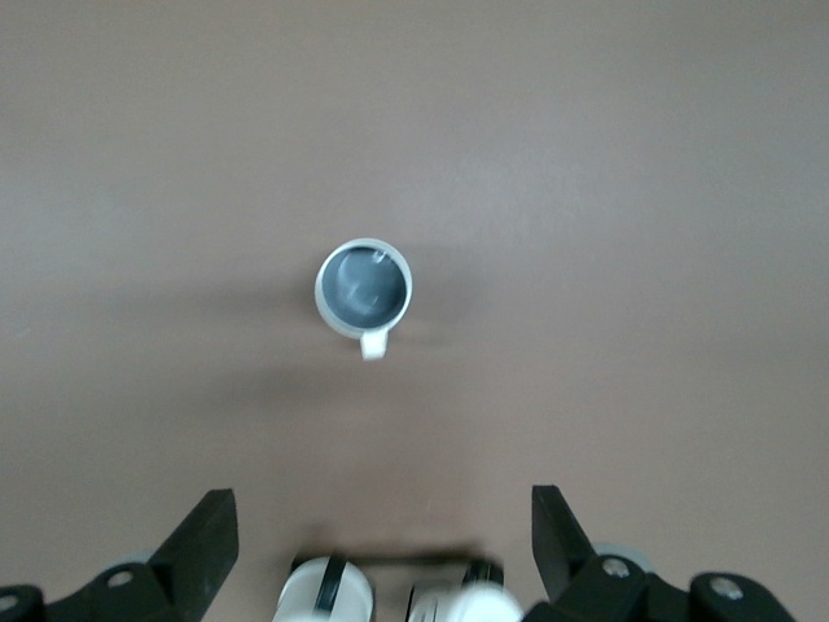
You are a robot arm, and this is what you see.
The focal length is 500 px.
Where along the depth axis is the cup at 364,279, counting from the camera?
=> ~19.9 in.
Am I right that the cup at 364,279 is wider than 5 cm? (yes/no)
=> Yes.
